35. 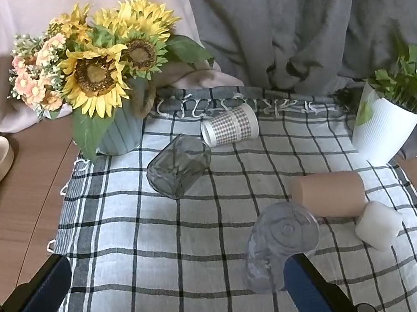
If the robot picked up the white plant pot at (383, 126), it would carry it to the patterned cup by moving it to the left in the frame.
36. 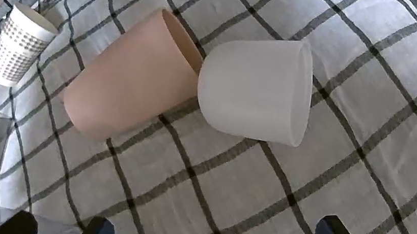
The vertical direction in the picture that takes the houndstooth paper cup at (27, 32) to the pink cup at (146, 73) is down.
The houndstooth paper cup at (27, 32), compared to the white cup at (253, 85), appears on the left side in the image.
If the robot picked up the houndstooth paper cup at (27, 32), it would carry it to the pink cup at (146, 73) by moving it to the right in the frame.
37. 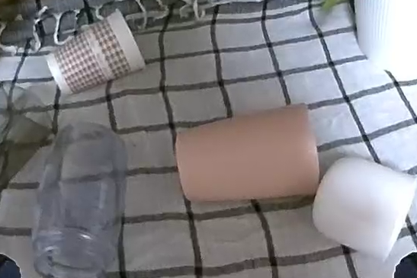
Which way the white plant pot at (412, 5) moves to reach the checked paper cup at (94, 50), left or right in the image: left.
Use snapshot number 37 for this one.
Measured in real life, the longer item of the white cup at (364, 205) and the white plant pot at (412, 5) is the white plant pot.
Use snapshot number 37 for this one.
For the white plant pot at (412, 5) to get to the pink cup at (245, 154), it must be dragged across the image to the left.
